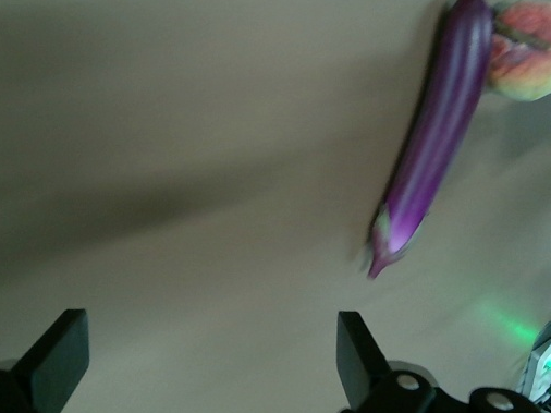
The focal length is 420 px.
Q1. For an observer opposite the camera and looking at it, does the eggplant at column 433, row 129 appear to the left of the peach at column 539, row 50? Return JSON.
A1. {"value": "no"}

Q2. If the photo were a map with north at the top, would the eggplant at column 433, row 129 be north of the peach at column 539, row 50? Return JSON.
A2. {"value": "no"}

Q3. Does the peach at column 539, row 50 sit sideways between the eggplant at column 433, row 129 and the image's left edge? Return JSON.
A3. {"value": "no"}

